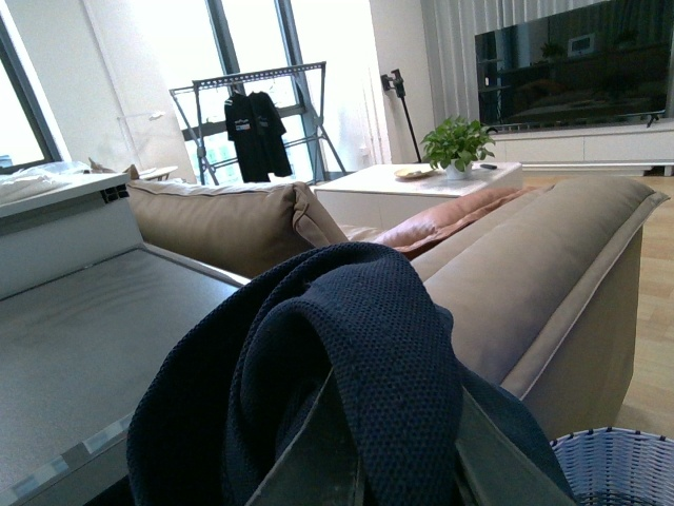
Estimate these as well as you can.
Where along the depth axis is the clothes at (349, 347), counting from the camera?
0.067 m

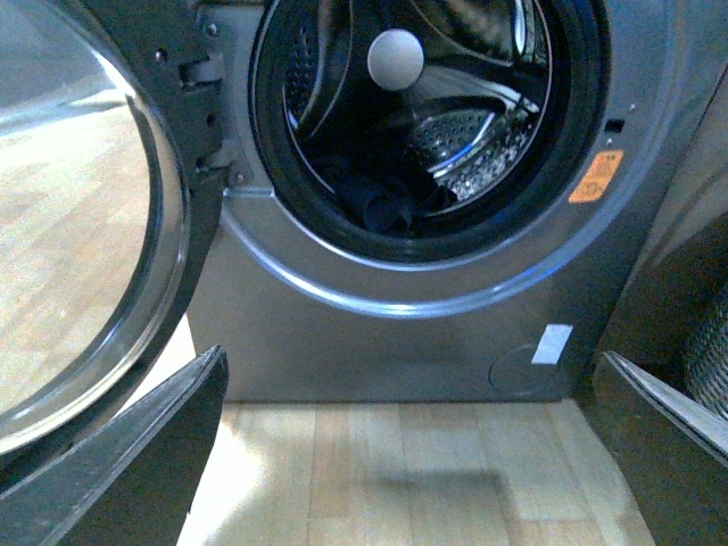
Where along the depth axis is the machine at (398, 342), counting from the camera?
0.676 m

